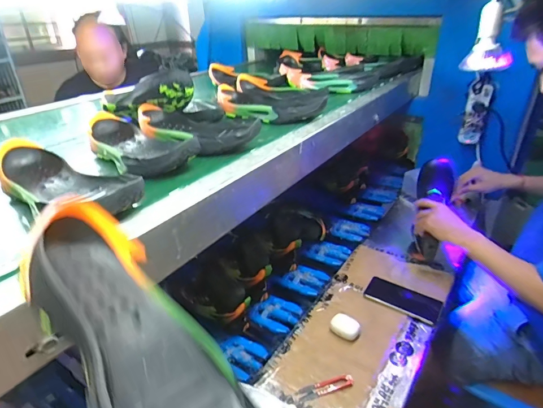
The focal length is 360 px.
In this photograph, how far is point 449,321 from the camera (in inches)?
33.95

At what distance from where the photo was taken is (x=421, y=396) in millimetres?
990

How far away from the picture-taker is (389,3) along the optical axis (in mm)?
1243

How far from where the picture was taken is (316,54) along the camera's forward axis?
1478mm

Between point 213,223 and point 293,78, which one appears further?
point 293,78

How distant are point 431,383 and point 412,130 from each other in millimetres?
828

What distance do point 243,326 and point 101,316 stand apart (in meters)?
0.570

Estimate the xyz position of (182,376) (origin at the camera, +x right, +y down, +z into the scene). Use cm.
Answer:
(-6.1, 11.7, 24.4)

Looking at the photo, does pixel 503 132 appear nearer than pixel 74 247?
No

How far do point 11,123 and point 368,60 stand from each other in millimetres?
1183

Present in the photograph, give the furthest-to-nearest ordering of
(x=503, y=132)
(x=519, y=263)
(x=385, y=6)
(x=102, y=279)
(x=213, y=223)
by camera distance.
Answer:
(x=385, y=6) > (x=503, y=132) > (x=519, y=263) > (x=213, y=223) > (x=102, y=279)

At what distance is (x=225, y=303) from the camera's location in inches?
29.94

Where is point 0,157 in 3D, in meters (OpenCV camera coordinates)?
(-0.359, -0.061, 0.478)

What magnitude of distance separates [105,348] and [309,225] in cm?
86.4

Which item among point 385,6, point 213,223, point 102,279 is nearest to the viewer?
point 102,279

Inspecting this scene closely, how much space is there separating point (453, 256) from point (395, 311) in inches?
10.30

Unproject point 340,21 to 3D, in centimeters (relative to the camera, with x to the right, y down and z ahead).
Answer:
(25.7, -67.3, 134.6)

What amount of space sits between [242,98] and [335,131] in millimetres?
242

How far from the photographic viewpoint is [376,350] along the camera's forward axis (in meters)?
0.705

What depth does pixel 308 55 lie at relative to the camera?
1.466m

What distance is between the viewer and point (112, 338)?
0.772 feet

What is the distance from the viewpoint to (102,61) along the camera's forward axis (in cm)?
139.5

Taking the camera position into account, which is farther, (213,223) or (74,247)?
(213,223)
